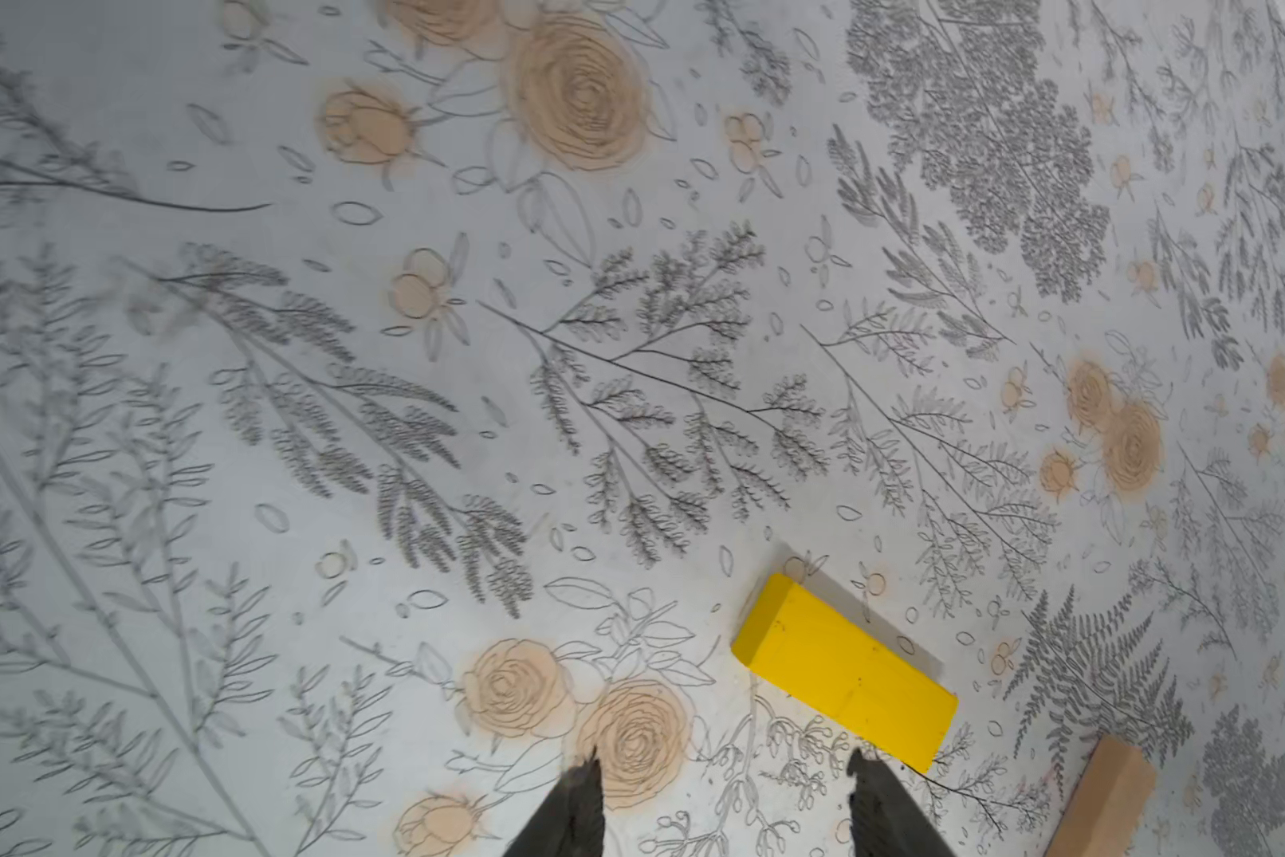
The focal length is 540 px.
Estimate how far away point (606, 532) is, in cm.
16.2
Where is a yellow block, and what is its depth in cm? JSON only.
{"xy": [801, 646], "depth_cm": 17.4}
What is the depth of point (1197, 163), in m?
0.268
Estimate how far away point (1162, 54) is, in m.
0.251
